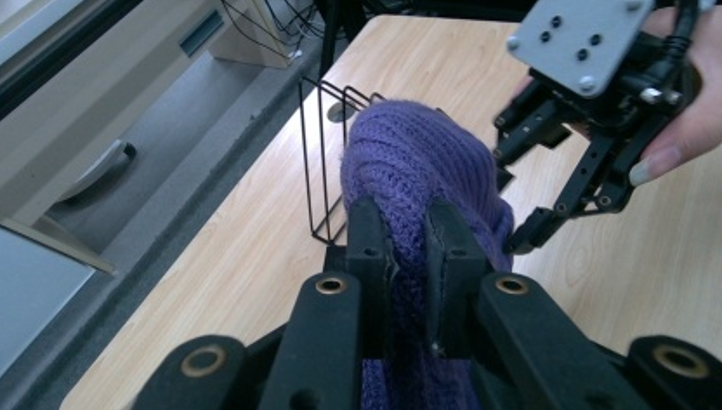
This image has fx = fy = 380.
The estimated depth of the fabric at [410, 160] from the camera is 12 cm.
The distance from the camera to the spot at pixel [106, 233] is 152 cm.
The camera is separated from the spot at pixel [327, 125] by 60 cm.
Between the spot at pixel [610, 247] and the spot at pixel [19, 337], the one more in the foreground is the spot at pixel [610, 247].
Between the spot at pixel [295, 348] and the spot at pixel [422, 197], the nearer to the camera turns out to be the spot at pixel [295, 348].
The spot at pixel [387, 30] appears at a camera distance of 69 cm.
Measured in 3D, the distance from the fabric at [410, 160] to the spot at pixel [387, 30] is 65 cm.
